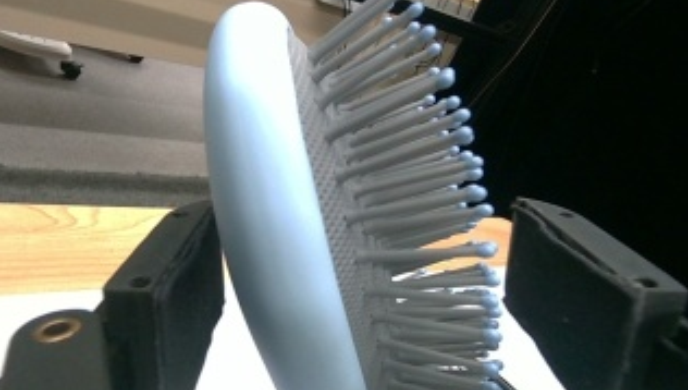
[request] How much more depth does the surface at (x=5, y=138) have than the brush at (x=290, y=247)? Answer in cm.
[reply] roughly 115 cm
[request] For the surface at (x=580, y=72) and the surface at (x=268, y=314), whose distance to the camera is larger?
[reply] the surface at (x=580, y=72)
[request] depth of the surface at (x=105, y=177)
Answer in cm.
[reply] roughly 127 cm
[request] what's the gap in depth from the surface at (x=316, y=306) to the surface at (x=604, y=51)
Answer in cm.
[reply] roughly 125 cm
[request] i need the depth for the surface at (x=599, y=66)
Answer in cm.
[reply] roughly 133 cm
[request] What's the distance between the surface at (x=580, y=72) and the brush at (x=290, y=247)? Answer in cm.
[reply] roughly 151 cm
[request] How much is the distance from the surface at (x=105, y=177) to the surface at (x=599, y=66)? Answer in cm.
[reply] roughly 139 cm
